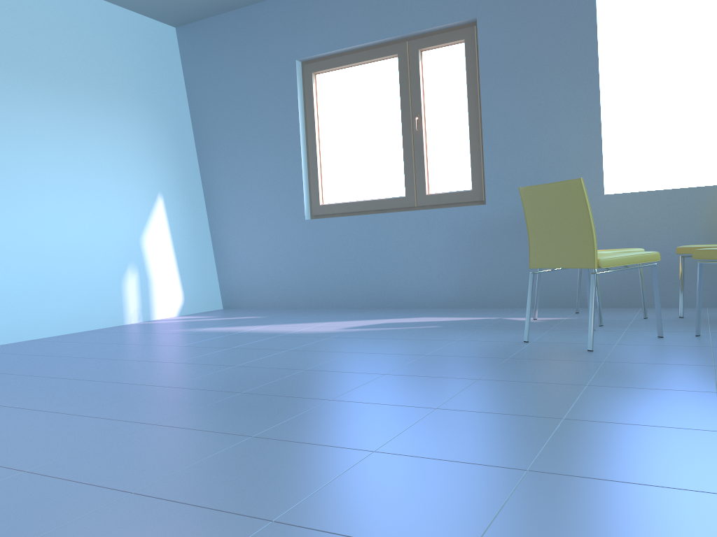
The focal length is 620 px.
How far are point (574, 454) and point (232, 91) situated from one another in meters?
4.58

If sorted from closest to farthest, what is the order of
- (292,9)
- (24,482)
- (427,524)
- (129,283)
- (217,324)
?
(427,524), (24,482), (217,324), (129,283), (292,9)

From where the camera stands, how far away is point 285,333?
11.7 feet

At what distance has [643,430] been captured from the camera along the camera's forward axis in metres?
1.48

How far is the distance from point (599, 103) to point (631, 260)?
163cm

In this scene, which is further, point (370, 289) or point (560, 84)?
point (370, 289)

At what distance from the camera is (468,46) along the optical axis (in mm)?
4288

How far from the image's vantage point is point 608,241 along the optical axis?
3877 mm

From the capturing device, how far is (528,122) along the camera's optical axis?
407 cm

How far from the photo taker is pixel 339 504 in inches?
45.2

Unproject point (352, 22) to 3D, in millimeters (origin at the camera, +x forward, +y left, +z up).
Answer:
(4642, 44, 1845)

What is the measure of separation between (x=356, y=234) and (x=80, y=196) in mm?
1978

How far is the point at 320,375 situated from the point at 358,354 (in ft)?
1.41

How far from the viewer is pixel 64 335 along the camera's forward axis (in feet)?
13.3

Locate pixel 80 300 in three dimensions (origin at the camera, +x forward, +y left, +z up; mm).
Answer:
(4257, 1903, -218)

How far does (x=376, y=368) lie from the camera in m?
2.41

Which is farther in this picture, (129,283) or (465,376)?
(129,283)

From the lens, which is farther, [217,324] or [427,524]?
[217,324]

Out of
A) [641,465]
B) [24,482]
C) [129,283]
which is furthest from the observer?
[129,283]

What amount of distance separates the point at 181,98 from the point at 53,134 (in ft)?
4.60

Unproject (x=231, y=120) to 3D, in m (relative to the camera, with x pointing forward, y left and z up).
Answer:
(5.25, 1.07, 1.25)

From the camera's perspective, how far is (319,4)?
15.7 ft

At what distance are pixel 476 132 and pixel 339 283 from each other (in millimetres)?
1526
